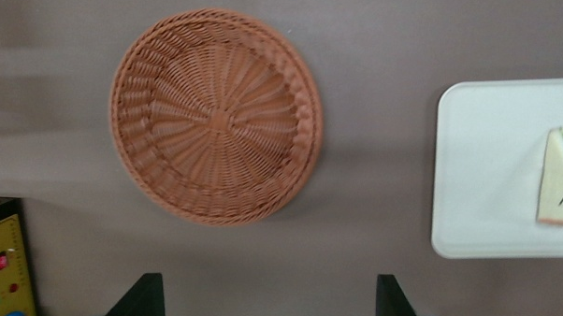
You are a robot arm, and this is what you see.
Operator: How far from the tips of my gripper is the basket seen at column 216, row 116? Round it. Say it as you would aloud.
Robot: Forty centimetres
